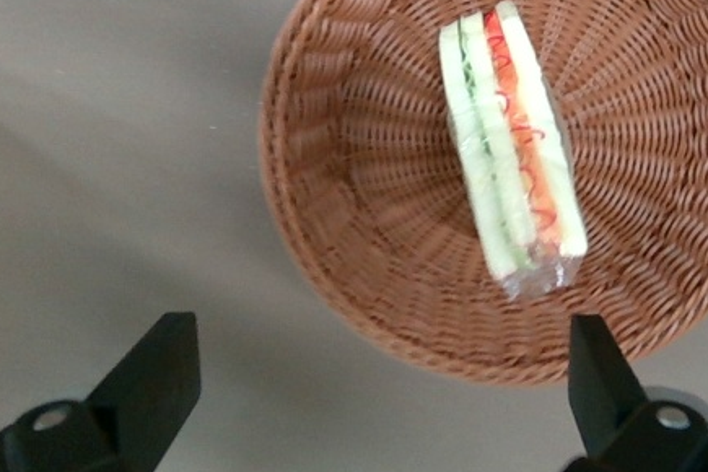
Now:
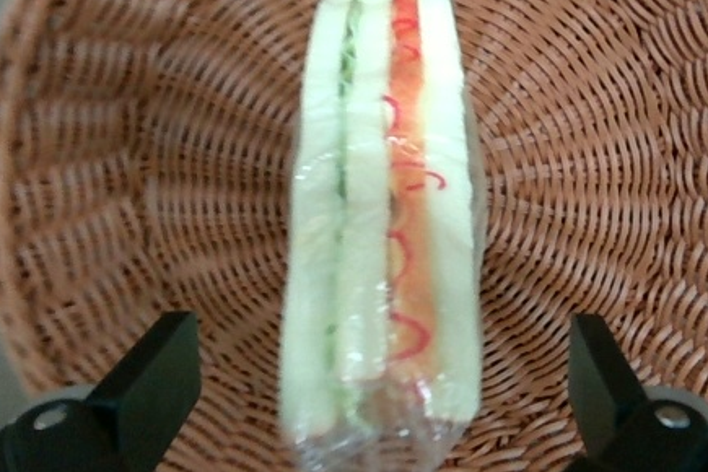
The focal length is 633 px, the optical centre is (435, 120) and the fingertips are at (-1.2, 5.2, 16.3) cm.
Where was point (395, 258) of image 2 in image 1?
[527, 181]
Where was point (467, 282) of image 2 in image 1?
[568, 185]
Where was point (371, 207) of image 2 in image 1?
[508, 157]
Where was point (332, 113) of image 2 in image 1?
[469, 108]
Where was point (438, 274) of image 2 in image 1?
[552, 184]
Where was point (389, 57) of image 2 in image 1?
[493, 65]
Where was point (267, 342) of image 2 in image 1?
[446, 251]
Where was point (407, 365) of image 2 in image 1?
[547, 233]
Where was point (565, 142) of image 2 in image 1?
[611, 86]
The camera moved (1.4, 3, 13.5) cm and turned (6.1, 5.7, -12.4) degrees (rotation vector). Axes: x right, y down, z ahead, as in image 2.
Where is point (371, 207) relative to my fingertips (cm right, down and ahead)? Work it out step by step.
Same point in image 1: (508, 157)
Lens distortion: small
Corrected for the turn = (508, 157) rotated by (-6.1, -5.7, 12.4) degrees = (429, 233)
Parallax in x = 429 - 371 = 58 px
Pixels from centre = 429 - 435 = -6 px
Depth = (focal length * move right - pixels from centre * move ahead) / parallax = (633 * 1.4 - (-6) * 13.5) / 58 = (886.2 - (-81)) / 58 = 967.2 / 58 = 16.7 cm
Right of the camera = (x - centre x) * depth / focal length = (371 - 435) * 16.7 / 633 = -1.7 cm
Down from the camera = (y - centre y) * depth / focal length = (207 - 120) * 16.7 / 633 = 2.3 cm
Offset = (right, down, depth) - fingertips = (-1.7, 2.3, 16.7) - (-1.2, 5.2, 16.3) = (-0.5, -2.9, 0.4) cm
If I closed now, would that point be between the fingertips? no
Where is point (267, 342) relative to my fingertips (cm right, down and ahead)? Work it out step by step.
Same point in image 1: (446, 251)
Lens distortion: small
Corrected for the turn = (446, 251) rotated by (-6.1, -5.7, 12.4) degrees = (346, 316)
Parallax in x = 346 - 267 = 79 px
Pixels from centre = 346 - 435 = -89 px
Depth = (focal length * move right - pixels from centre * move ahead) / parallax = (633 * 1.4 - (-89) * 13.5) / 79 = (886.2 - (-1201.5)) / 79 = 2087.7 / 79 = 26.4 cm
Right of the camera = (x - centre x) * depth / focal length = (267 - 435) * 26.4 / 633 = -7.0 cm
Down from the camera = (y - centre y) * depth / focal length = (342 - 120) * 26.4 / 633 = 9.3 cm
Offset = (right, down, depth) - fingertips = (-7.0, 9.3, 26.4) - (-1.2, 5.2, 16.3) = (-5.8, 4.1, 10.1) cm
If I closed now, would that point be between the fingertips? no
